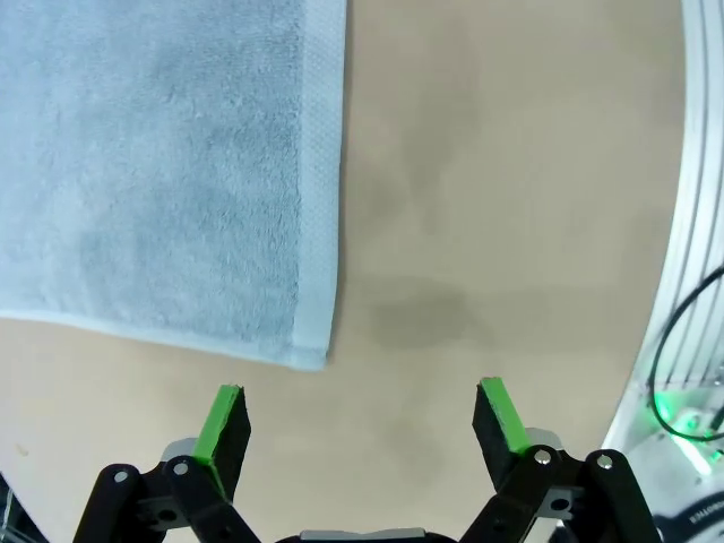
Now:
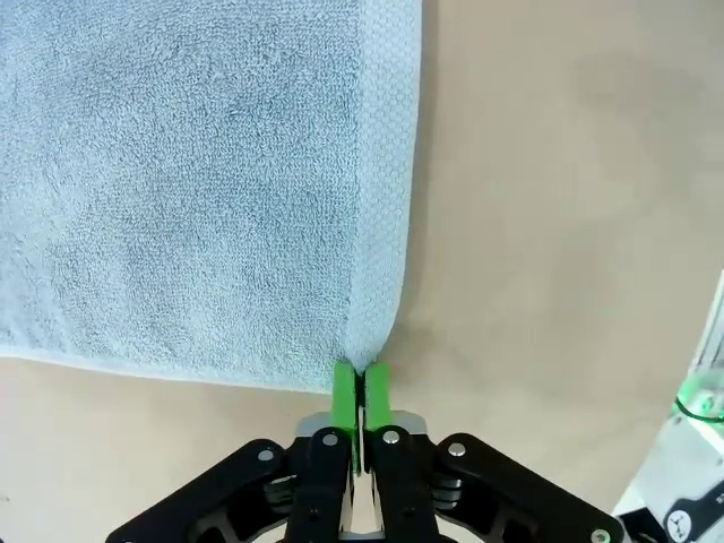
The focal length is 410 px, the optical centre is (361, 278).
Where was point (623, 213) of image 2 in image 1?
[531, 221]
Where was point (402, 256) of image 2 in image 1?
[332, 252]
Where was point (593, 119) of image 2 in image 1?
[495, 139]
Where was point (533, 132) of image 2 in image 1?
[437, 153]
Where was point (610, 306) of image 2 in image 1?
[525, 304]
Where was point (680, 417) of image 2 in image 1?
[663, 434]
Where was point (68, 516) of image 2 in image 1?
[76, 467]
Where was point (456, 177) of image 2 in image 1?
[372, 190]
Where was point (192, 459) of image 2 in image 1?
[179, 413]
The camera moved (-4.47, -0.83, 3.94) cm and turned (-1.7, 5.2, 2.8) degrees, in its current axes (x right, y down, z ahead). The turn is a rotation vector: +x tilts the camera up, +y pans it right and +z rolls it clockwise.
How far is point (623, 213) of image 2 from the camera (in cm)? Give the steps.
Match in image 1: (531, 221)
Lens distortion: too large to triangulate
Depth by eye: about 13.8 cm
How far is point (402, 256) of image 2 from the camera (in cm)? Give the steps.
Match in image 1: (332, 252)
Lens distortion: small
With the camera's turn undone = (332, 252) rotated by (1.7, -5.2, -2.8) degrees = (293, 242)
Shift in x = 293 - 402 = -109 px
Pixels from centre = 293 - 361 = -68 px
Depth = (focal length * move right - pixels from centre * move ahead) / shift = (410 * (-4.47) - (-68) * 3.94) / (-109) = (-1832.7 - (-267.92)) / (-109) = -1564.78 / (-109) = 14.4 cm
